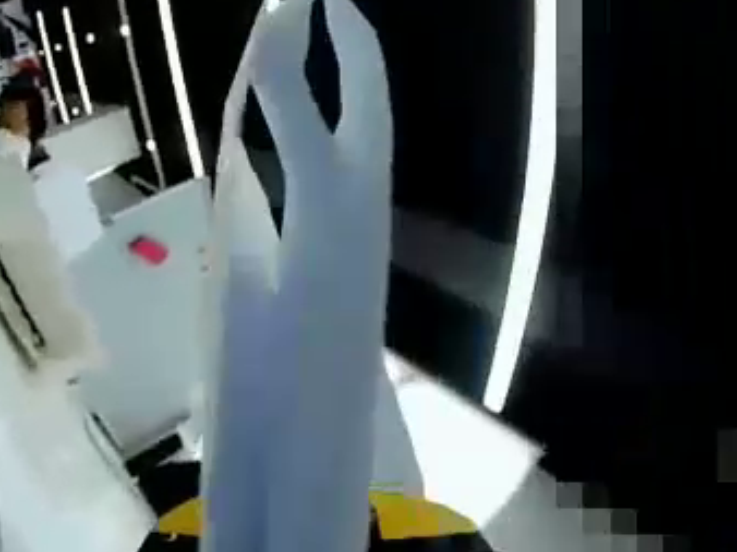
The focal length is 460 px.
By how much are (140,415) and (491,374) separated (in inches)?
71.01

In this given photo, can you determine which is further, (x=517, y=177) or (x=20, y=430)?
(x=517, y=177)

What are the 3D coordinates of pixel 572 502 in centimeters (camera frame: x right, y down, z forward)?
(127.3, 133.3, 233.5)

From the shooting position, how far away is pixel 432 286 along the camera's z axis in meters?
2.96

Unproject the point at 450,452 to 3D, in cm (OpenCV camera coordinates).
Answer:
(53.5, 109.0, 269.9)

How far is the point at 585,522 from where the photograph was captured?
221.2cm

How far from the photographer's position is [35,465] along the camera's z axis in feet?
1.16

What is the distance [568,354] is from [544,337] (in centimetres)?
17.9

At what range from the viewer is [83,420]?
3.249 ft

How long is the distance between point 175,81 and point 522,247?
131.25 inches

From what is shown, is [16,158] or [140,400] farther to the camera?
[140,400]

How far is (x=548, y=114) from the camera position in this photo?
1662mm

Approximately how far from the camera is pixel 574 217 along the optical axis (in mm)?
2156

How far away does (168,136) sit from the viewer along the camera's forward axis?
453.9 cm

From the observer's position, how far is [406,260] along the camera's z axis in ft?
9.90

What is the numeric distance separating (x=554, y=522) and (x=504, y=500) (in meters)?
0.34
